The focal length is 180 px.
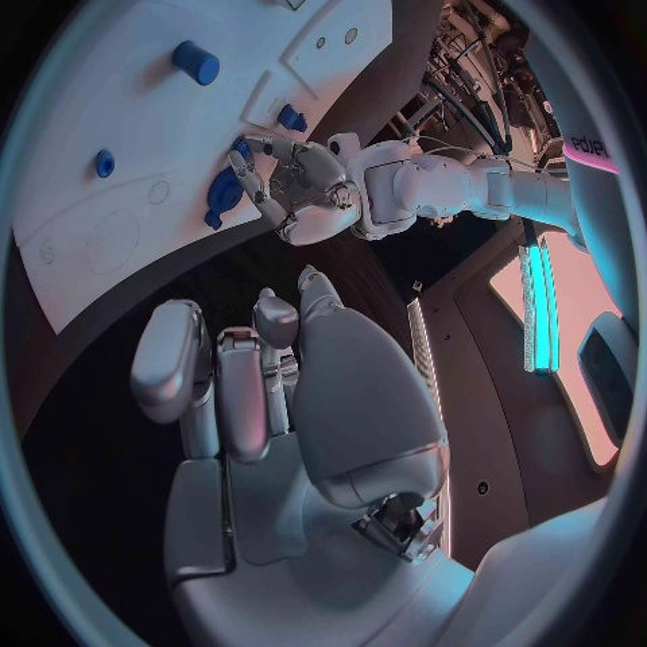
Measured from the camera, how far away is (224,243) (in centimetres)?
32.3

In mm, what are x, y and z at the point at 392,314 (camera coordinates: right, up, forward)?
(931, 85, 2170)

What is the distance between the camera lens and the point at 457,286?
2.270 m

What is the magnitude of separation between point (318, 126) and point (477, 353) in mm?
2246

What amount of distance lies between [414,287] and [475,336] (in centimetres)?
133.0

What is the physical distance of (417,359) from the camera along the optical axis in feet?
7.046

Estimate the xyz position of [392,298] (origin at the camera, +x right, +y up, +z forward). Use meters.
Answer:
(1.030, 0.274, 2.393)

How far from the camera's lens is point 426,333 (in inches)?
90.15

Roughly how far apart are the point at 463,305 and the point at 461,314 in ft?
0.482

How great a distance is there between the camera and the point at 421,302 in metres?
2.718

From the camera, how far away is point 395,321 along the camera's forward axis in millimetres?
2164

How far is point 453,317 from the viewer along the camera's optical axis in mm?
2064

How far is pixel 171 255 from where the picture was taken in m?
0.203

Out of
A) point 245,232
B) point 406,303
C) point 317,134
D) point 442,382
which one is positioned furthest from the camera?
point 406,303

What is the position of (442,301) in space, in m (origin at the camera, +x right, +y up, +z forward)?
(1.869, 0.265, 2.358)

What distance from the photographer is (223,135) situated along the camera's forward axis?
136 millimetres

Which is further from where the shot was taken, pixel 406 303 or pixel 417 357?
pixel 406 303

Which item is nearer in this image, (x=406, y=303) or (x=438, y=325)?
(x=438, y=325)

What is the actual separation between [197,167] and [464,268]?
3.319 meters

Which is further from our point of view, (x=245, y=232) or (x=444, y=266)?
(x=444, y=266)

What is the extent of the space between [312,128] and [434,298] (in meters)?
2.940

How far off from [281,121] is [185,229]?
16.7 cm

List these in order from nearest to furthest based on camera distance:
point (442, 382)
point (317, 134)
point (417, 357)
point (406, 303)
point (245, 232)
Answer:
point (317, 134)
point (245, 232)
point (442, 382)
point (417, 357)
point (406, 303)
